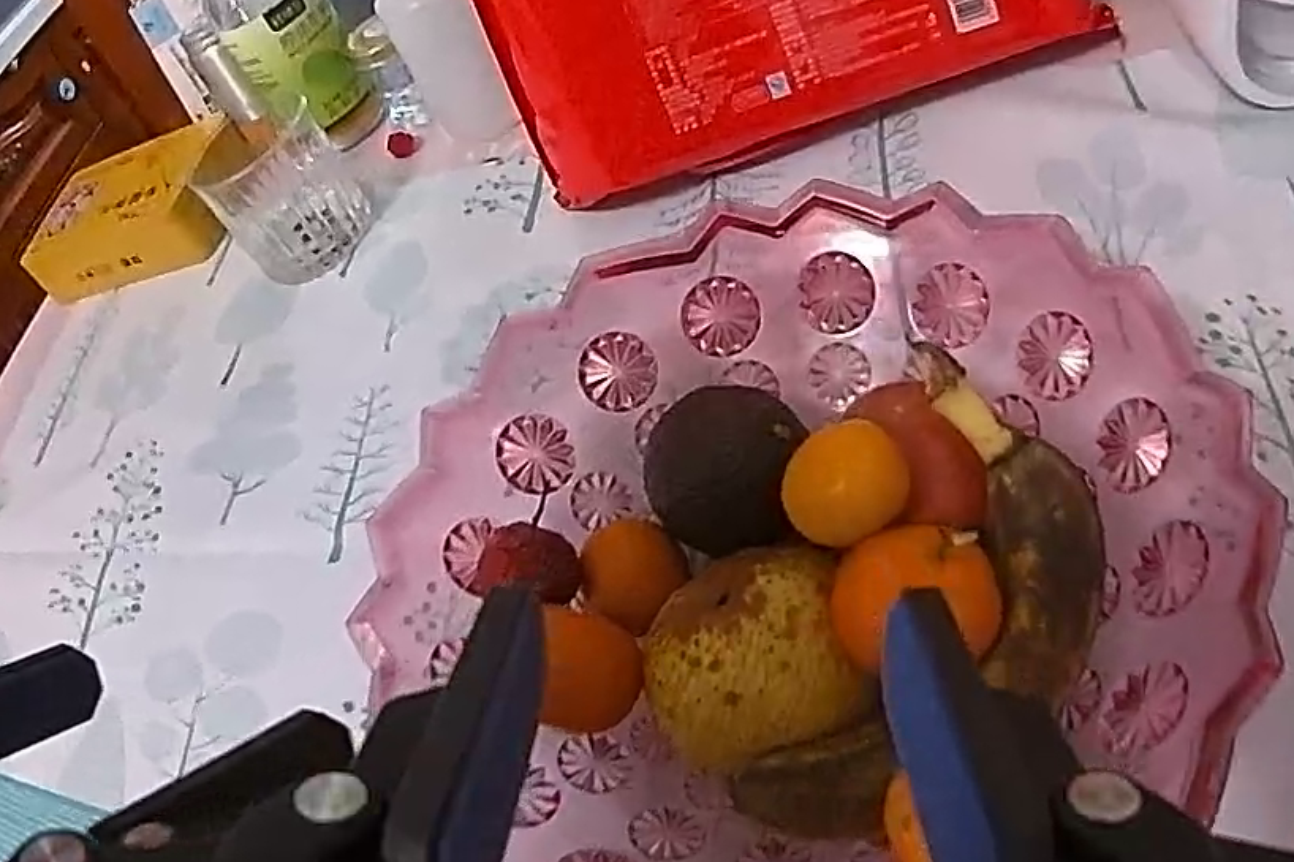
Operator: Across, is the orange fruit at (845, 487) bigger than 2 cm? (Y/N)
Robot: Y
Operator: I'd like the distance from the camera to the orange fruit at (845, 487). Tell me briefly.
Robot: The orange fruit at (845, 487) has a depth from the camera of 25.1 cm.
